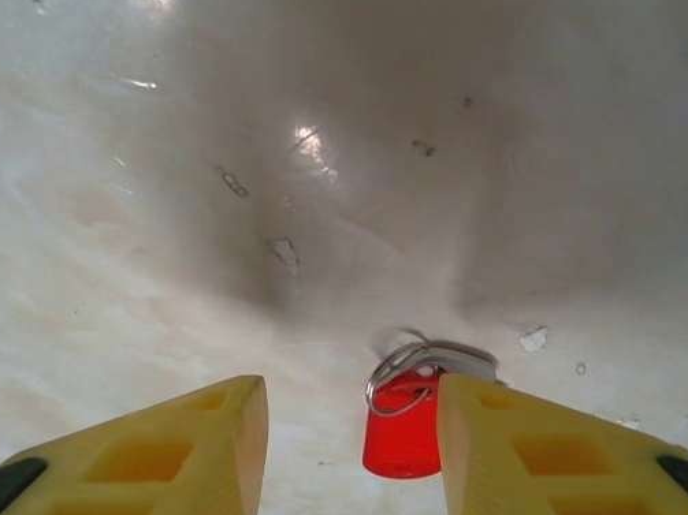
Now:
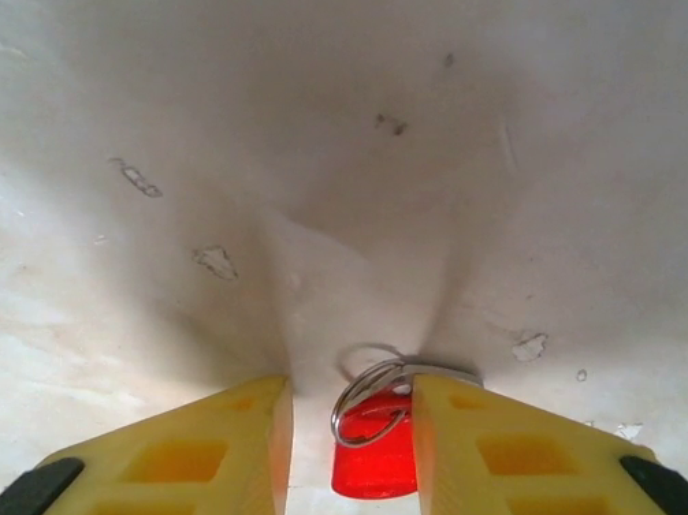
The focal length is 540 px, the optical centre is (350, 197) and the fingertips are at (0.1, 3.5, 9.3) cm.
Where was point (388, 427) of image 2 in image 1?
[412, 404]
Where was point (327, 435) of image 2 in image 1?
[360, 412]
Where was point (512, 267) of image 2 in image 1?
[517, 266]
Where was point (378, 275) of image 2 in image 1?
[408, 267]
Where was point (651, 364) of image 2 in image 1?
[643, 362]
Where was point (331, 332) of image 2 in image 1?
[369, 315]
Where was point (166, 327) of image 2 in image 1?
[239, 304]
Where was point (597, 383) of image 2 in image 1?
[595, 377]
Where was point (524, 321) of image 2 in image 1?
[529, 314]
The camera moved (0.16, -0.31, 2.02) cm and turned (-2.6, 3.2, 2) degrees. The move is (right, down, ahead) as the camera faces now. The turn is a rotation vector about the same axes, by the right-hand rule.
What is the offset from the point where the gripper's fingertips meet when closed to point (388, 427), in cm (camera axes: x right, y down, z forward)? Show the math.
Same point in image 1: (412, 404)
Lens distortion: small
With the camera's turn undone = (412, 404) rotated by (2.6, -3.2, -2) degrees = (387, 374)
Parallax in y = 374 - 427 = -53 px
Pixels from centre = 374 - 197 = 177 px
Depth = (focal length · move down - pixels from centre · move ahead) / parallax = (540 · (-0.31) - 177 · 2.02) / (-53) = (-167.4 - 357.54) / (-53) = -524.94 / (-53) = 9.9 cm
Right of the camera = (x - centre x) · depth / focal length = (388 - 350) · 9.9 / 540 = 0.7 cm
Down from the camera = (y - centre y) · depth / focal length = (427 - 197) · 9.9 / 540 = 4.2 cm
From the fingertips = (right, down, depth) - fingertips = (0.7, 4.2, 9.9) - (0.1, 3.5, 9.3) = (0.6, 0.7, 0.6) cm
Would closing now pinch that exact spot? yes
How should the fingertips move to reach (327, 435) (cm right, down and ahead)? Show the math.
Same point in image 1: (360, 412)
Lens distortion: small
With the camera's turn undone = (360, 412) rotated by (2.6, -3.2, -2) degrees = (337, 384)
Parallax in y = 384 - 435 = -51 px
Pixels from centre = 384 - 197 = 187 px
Depth = (focal length · move down - pixels from centre · move ahead) / parallax = (540 · (-0.31) - 187 · 2.02) / (-51) = (-167.4 - 377.74) / (-51) = -545.14 / (-51) = 10.7 cm
Right of the camera = (x - centre x) · depth / focal length = (327 - 350) · 10.7 / 540 = -0.5 cm
Down from the camera = (y - centre y) · depth / focal length = (435 - 197) · 10.7 / 540 = 4.7 cm
From the fingertips = (right, down, depth) - fingertips = (-0.5, 4.7, 10.7) - (0.1, 3.5, 9.3) = (-0.6, 1.2, 1.4) cm
Would closing now pinch that exact spot? maybe
